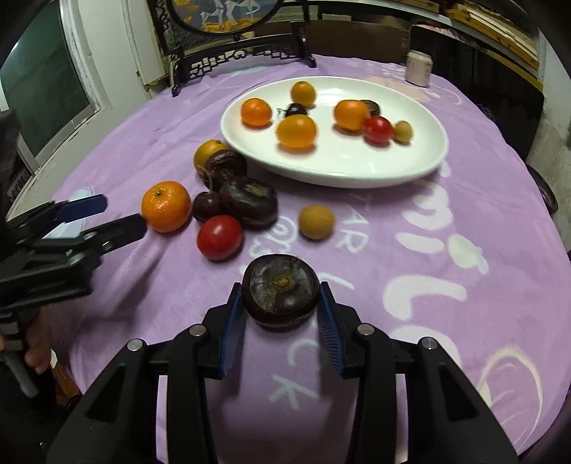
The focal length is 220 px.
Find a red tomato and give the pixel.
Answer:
(219, 237)

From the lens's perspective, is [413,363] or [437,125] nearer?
[413,363]

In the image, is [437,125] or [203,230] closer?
[203,230]

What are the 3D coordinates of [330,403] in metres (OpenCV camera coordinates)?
(0.026, 0.094, 0.092)

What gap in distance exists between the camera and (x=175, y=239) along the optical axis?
168mm

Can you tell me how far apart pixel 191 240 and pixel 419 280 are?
0.572 feet

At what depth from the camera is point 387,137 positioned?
191 millimetres

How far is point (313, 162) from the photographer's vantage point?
197 mm

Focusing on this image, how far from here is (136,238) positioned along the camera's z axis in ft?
0.42

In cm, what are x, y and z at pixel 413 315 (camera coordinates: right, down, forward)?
(8.3, 5.3, 11.6)

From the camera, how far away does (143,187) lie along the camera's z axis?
0.689 feet

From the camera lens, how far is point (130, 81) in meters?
0.90

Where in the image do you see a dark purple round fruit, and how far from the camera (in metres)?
[281, 295], 0.106 metres

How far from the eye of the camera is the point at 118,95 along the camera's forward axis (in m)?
0.87

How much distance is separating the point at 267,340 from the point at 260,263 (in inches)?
1.86

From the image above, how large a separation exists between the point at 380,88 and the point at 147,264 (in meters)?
0.37

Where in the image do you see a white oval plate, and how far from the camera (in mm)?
(421, 157), 180 mm

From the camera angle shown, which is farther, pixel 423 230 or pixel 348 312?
pixel 423 230

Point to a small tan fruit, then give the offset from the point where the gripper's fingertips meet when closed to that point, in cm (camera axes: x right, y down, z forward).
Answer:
(316,221), offset (2.1, -4.4, 1.5)

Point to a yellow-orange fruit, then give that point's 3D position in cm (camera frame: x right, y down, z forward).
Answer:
(207, 152), at (-7.1, -7.6, 18.8)

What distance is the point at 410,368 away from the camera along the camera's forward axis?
0.06 meters

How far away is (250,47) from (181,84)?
22.0cm
